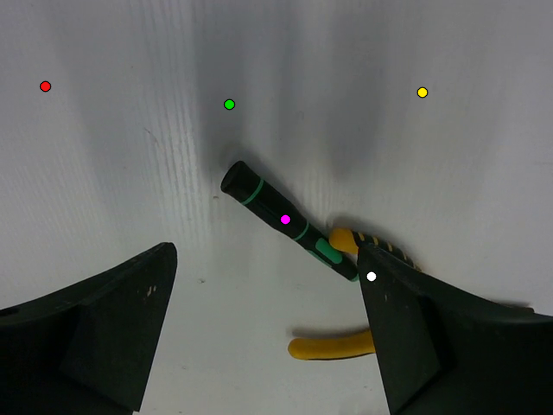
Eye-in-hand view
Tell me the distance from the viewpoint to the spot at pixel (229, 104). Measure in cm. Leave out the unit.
15.8

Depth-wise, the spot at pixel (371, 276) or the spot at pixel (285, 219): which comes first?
spot at pixel (371, 276)

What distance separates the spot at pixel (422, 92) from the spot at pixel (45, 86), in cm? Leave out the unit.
17.4

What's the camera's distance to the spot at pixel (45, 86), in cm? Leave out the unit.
15.3

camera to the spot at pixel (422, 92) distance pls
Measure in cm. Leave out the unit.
15.7

